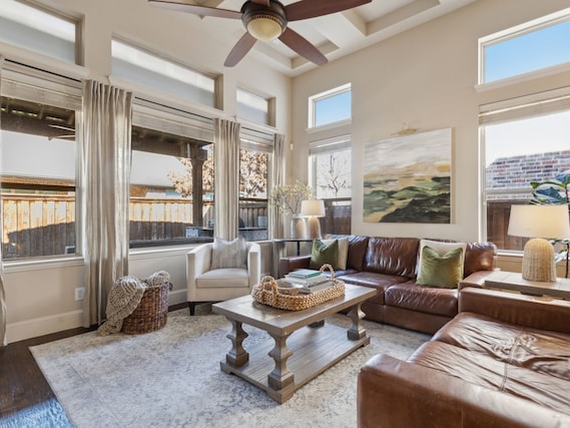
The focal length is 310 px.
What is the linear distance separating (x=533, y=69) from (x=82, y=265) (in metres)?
5.19

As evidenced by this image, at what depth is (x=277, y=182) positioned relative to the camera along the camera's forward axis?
5173 millimetres

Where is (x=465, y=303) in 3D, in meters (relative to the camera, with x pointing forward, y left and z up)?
(2.22, -1.34, -0.66)

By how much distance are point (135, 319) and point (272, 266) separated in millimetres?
2421

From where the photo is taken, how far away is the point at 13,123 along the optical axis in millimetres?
3035

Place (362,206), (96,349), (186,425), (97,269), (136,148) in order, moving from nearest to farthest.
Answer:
(186,425)
(96,349)
(97,269)
(136,148)
(362,206)

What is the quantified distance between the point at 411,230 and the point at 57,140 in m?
4.20

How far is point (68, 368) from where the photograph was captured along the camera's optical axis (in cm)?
237

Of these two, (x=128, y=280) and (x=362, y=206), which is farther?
(x=362, y=206)

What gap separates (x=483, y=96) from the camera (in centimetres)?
347

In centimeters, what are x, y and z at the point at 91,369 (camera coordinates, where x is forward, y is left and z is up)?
(235, 143, -115)

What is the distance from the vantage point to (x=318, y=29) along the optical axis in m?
4.14

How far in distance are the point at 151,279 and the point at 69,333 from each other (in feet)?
2.81

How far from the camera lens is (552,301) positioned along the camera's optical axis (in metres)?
1.96

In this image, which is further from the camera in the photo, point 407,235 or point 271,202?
point 271,202

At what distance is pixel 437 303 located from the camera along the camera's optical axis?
8.98 ft

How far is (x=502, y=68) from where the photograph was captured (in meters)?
3.43

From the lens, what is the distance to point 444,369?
4.74 ft

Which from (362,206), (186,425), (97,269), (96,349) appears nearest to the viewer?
(186,425)

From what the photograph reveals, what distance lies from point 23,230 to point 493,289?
172 inches

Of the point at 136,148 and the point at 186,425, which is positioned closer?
the point at 186,425

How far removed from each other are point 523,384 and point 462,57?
12.0 feet

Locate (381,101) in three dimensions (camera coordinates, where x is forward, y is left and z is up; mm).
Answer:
(4359, -1385, 1610)
